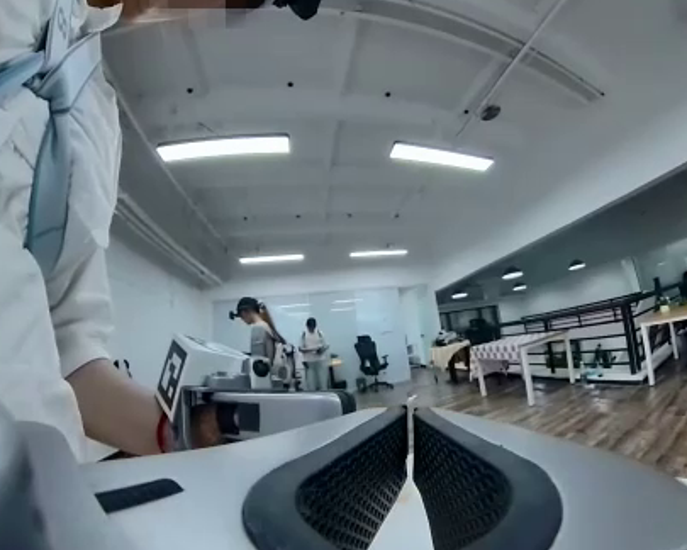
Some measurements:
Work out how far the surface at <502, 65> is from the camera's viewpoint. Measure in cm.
186.9
